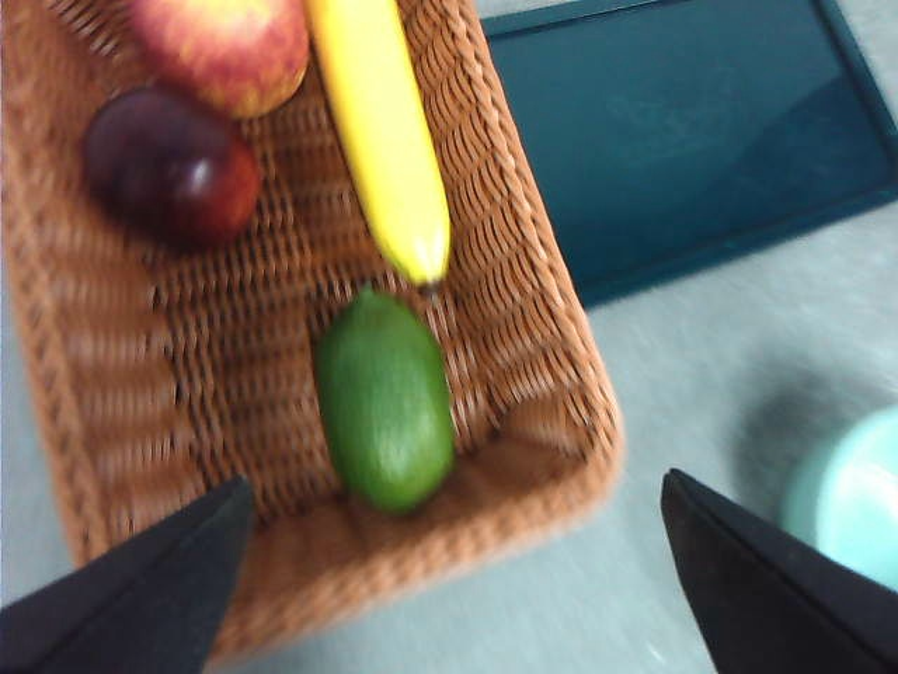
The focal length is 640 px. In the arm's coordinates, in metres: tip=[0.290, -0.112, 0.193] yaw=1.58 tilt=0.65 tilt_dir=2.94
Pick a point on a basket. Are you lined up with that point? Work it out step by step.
Basket: at (547, 360)
Where the gripper would land, going straight down: (413, 503)
Gap right in the image ≈ 0.055 m
Gap up in the image ≈ 0.057 m
Image right, in the arm's axes = (cos(yaw), sin(yaw)) = (cos(1.58), sin(1.58)) = (-0.009, 1.000)
Image up, in the arm's axes = (-sin(yaw), cos(yaw)) = (-1.000, -0.009)
Move = gap right × image right + gap up × image up = 0.055 × (-0.009, 1.000) + 0.057 × (-1.000, -0.009) = (-0.057, 0.054) m
New position = tip + move = (0.290, -0.112) + (-0.057, 0.054) = (0.233, -0.058) m
Length of the move = √((-0.057)² + 0.054²) = 0.079 m
Lined up (within 0.02 m)? 0.079 ≥ 0.02, so no
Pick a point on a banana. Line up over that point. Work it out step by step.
Banana: at (379, 134)
Where the gripper would land, going straight down: (413, 503)
Gap right in the image ≈ -0.017 m
Gap up in the image ≈ 0.150 m
Image right, in the arm's axes = (cos(yaw), sin(yaw)) = (cos(1.58), sin(1.58)) = (-0.009, 1.000)
Image up, in the arm's axes = (-sin(yaw), cos(yaw)) = (-1.000, -0.009)
Move = gap right × image right + gap up × image up = -0.017 × (-0.009, 1.000) + 0.150 × (-1.000, -0.009) = (-0.150, -0.018) m
New position = tip + move = (0.290, -0.112) + (-0.150, -0.018) = (0.140, -0.130) m
Length of the move = √((-0.150)² + (-0.018)²) = 0.151 m
Lined up before moving (within 0.02 m)? 0.151 ≥ 0.02, so no
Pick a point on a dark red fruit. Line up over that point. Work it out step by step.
Dark red fruit: at (169, 160)
Where the gripper would land, going straight down: (413, 503)
Gap right in the image ≈ -0.091 m
Gap up in the image ≈ 0.119 m
Image right, in the arm's axes = (cos(yaw), sin(yaw)) = (cos(1.58), sin(1.58)) = (-0.009, 1.000)
Image up, in the arm's axes = (-sin(yaw), cos(yaw)) = (-1.000, -0.009)
Move = gap right × image right + gap up × image up = -0.091 × (-0.009, 1.000) + 0.119 × (-1.000, -0.009) = (-0.118, -0.092) m
New position = tip + move = (0.290, -0.112) + (-0.118, -0.092) = (0.172, -0.204) m
Length of the move = √((-0.118)² + (-0.092)²) = 0.150 m
Lined up before moving (within 0.02 m)? 0.150 ≥ 0.02, so no
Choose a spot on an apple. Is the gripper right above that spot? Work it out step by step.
Apple: at (223, 49)
Where the gripper would land, going straight down: (413, 503)
Gap right in the image ≈ -0.075 m
Gap up in the image ≈ 0.166 m
Image right, in the arm's axes = (cos(yaw), sin(yaw)) = (cos(1.58), sin(1.58)) = (-0.009, 1.000)
Image up, in the arm's axes = (-sin(yaw), cos(yaw)) = (-1.000, -0.009)
Move = gap right × image right + gap up × image up = -0.075 × (-0.009, 1.000) + 0.166 × (-1.000, -0.009) = (-0.165, -0.076) m
New position = tip + move = (0.290, -0.112) + (-0.165, -0.076) = (0.125, -0.188) m
Length of the move = √((-0.165)² + (-0.076)²) = 0.182 m
Lined up (within 0.02 m)? 0.182 ≥ 0.02, so no
